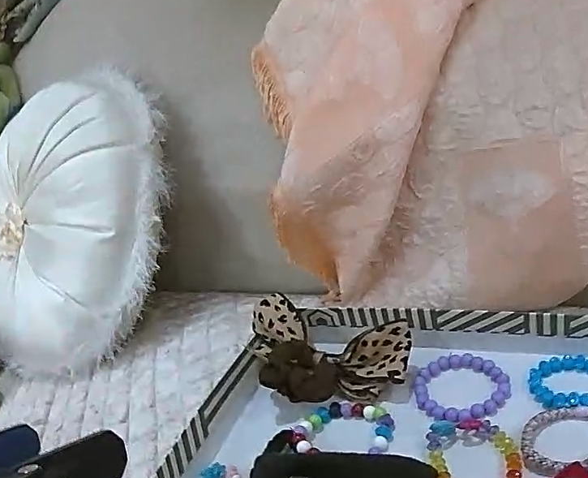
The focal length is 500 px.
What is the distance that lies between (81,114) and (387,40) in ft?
1.182

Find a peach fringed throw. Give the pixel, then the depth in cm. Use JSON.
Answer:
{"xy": [585, 71], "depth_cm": 30.9}

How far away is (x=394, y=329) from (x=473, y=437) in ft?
0.321

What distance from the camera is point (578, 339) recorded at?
31.1cm

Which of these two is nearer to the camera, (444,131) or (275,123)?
(444,131)

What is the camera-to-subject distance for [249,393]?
0.398 metres

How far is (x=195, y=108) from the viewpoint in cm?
56.9

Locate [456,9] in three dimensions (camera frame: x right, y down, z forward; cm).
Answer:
(11.7, -19.6, 37.0)

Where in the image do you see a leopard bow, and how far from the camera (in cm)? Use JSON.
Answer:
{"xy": [374, 356], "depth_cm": 35.8}

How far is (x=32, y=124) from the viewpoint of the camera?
1.883 ft

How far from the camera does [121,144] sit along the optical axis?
21.16 inches

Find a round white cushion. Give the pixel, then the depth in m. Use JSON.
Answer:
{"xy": [66, 225], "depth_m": 0.522}

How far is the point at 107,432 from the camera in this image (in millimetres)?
162

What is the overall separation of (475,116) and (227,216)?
12.70 inches

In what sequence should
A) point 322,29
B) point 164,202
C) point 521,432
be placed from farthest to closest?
point 164,202
point 322,29
point 521,432

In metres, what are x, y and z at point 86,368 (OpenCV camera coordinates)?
(-0.252, 0.135, 0.548)

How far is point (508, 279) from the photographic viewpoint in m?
0.374

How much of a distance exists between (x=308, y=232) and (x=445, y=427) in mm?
234

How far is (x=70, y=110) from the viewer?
55.6 cm
